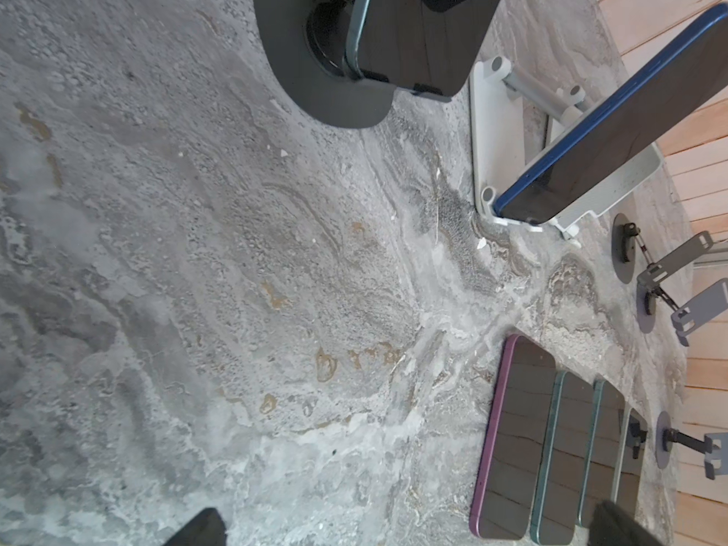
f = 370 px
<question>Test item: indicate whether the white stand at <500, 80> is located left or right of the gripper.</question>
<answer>From what I can see, right.</answer>
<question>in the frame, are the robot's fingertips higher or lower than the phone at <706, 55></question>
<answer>The robot's fingertips are lower in the frame.</answer>
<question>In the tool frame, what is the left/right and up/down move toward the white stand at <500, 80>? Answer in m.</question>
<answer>You'd move 0.078 meters to the right and 0.110 meters up.</answer>
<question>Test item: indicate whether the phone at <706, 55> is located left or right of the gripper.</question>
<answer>From what I can see, right.</answer>
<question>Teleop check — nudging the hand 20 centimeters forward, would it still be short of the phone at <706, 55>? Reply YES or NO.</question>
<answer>NO</answer>
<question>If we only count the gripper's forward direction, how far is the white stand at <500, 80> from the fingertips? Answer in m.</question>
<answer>Looks like 0.278 meters.</answer>
